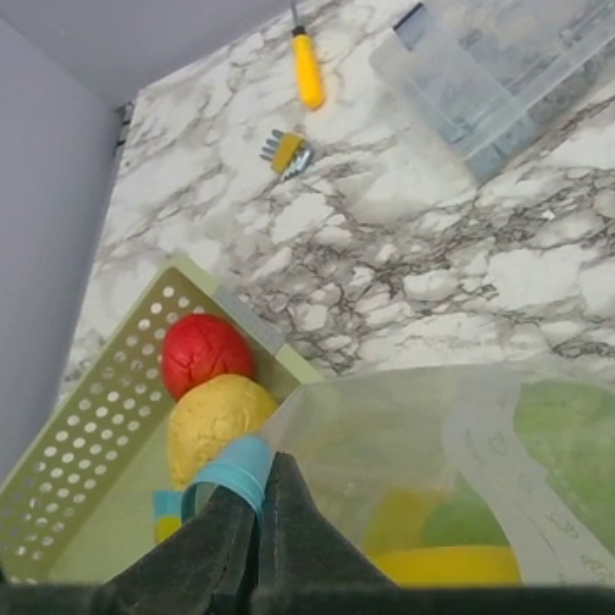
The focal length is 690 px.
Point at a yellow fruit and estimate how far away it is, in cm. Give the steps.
Position in the image: (227, 408)
Opposite edges: (167, 455), (256, 383)
Size in the image = √((256 − 167)² + (455 − 383)²) = 114 px
Actual size ≈ 7.3 cm
Distance from the camera = focal length × actual size / size in the image = 690 × 7.3 / 114 = 44.2 cm
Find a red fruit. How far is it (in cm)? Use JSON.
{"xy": [204, 347], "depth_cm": 46.9}
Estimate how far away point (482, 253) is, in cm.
43.7
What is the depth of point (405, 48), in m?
0.480
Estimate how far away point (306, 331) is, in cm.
50.2
